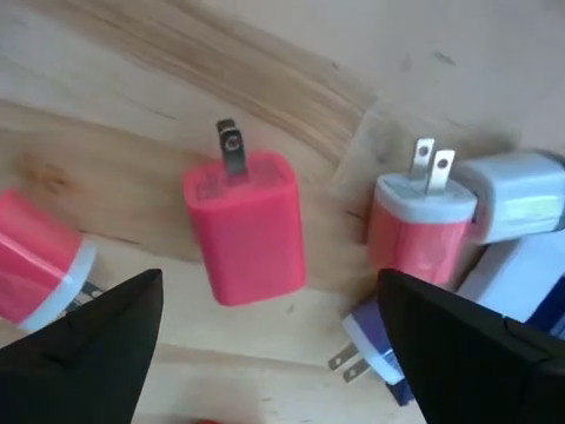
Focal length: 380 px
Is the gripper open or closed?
Open
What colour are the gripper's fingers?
Black
Planning a pinch grasp on the red charger @ column 245, row 231: how wide is it in centimeters? Tell me briefly.
About 3cm, judging by the image.
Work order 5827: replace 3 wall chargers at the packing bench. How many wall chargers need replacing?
The work order calls for 3 wall chargers to be replaced.
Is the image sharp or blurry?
Somewhat blurry
